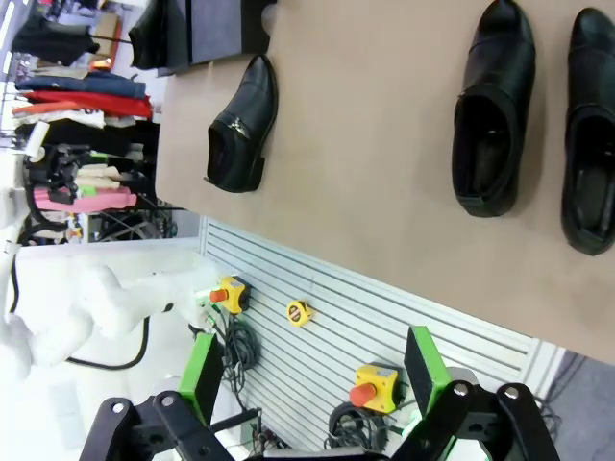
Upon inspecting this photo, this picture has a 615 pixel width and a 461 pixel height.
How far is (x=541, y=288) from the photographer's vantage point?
0.340m

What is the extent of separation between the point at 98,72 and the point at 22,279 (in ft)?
3.858

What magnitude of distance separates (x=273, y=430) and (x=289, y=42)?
100.8 cm

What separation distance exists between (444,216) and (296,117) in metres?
0.318

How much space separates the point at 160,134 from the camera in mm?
1008

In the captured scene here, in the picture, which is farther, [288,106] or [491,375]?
[288,106]

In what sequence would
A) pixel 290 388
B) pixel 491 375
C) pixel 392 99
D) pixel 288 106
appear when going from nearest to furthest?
pixel 392 99
pixel 491 375
pixel 288 106
pixel 290 388

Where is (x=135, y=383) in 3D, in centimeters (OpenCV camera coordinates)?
(-115.9, 97.1, 201.6)

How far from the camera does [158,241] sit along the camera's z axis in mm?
2225

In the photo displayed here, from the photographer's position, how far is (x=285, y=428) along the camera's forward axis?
0.896 m

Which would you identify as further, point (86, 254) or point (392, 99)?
point (86, 254)

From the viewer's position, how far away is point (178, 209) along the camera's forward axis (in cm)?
297.0

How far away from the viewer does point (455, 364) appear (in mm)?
552

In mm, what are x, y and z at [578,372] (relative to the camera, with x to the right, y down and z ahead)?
(987, 484, 927)

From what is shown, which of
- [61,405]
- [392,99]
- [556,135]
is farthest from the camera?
[61,405]

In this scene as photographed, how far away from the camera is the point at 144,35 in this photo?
743 millimetres

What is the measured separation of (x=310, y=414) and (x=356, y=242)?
53.7 cm

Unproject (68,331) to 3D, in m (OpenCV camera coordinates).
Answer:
(-0.600, 0.233, 0.713)

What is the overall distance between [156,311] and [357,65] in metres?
0.804

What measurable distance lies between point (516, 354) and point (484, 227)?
252 millimetres

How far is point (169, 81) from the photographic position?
96.8cm

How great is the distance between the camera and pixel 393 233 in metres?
0.480

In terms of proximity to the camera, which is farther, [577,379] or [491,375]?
[577,379]
